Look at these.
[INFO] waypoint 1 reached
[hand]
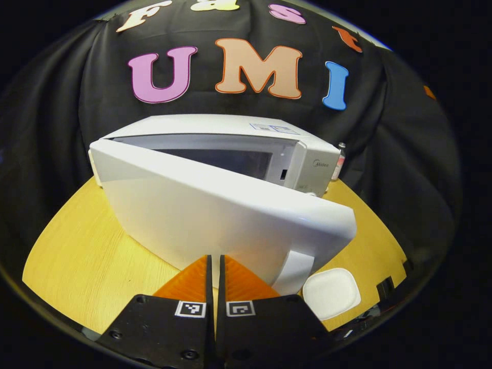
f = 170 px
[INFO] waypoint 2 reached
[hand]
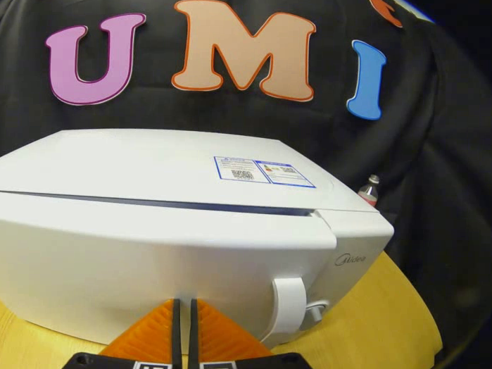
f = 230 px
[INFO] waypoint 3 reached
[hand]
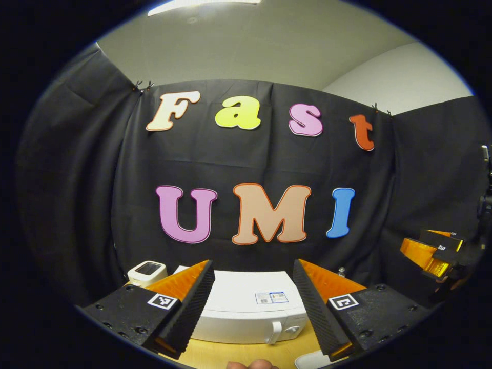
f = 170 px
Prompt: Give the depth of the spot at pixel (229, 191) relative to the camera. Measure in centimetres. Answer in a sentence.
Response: The camera is 72.0 cm from the spot at pixel (229, 191).

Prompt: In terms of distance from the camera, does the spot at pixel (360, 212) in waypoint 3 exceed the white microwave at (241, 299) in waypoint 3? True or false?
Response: True

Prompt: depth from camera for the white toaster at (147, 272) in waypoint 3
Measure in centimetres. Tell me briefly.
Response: Looks like 50.4 cm.

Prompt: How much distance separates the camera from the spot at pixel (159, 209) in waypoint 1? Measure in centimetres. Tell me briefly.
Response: About 15.4 cm from the camera.

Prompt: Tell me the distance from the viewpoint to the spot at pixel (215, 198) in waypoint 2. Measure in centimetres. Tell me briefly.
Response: 13.5 cm from the camera.

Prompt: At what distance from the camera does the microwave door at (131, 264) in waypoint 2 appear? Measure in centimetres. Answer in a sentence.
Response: The camera is 10.1 cm from the microwave door at (131, 264) in waypoint 2.

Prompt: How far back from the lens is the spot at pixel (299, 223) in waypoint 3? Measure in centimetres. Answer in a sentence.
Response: That's 69.9 cm.

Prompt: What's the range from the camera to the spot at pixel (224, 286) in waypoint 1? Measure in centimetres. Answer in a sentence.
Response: The depth is 9.0 cm.

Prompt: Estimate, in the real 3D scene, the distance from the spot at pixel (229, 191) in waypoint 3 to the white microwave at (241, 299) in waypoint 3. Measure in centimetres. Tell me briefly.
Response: Around 49.9 cm, point to point.

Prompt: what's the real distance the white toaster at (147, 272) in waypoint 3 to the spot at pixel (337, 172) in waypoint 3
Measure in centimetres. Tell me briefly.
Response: Estimated: 102.9 cm.

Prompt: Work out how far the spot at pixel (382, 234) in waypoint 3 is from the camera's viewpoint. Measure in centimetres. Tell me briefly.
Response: About 63.9 cm.

